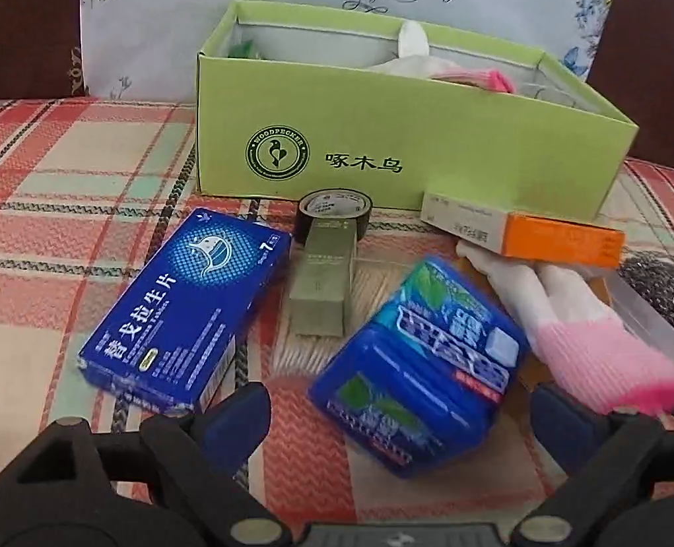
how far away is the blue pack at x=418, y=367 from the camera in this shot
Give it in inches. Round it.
6 in
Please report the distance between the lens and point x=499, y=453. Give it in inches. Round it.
7 in
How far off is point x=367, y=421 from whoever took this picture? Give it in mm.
163 mm
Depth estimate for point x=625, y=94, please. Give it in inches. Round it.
17 in
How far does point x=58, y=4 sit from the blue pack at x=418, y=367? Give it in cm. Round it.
42 cm
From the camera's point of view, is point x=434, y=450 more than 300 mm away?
no
